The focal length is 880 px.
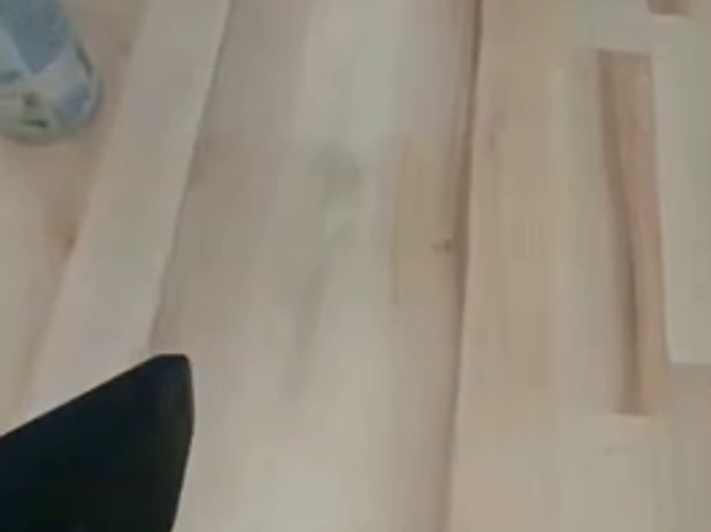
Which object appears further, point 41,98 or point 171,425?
point 41,98

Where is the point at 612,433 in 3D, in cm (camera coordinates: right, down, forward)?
(11.1, 7.2, 37.4)

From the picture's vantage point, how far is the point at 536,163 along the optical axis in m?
0.434

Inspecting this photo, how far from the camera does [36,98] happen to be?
1.358ft

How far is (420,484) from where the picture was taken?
1.207ft

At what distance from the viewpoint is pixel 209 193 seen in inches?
16.96

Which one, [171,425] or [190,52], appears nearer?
[171,425]

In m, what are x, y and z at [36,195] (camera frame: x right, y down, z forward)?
(-0.153, -0.034, 0.432)

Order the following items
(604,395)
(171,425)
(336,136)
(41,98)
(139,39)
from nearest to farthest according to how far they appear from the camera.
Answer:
(171,425) → (604,395) → (41,98) → (336,136) → (139,39)

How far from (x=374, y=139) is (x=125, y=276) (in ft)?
0.451

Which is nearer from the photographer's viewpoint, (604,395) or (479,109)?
(604,395)

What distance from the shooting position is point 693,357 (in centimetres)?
38.7

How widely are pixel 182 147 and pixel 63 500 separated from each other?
14.93 inches

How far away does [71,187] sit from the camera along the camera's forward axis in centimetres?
43.4

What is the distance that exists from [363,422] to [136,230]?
14.3cm

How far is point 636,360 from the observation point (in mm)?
387

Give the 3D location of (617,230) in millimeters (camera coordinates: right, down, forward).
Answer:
(127, -17, 416)

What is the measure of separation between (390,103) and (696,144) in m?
0.158

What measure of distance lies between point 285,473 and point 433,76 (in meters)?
0.217

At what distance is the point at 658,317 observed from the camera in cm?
39.6

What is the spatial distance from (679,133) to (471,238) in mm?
126

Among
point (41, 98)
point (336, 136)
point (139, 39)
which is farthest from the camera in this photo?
point (139, 39)

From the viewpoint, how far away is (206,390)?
1.274ft
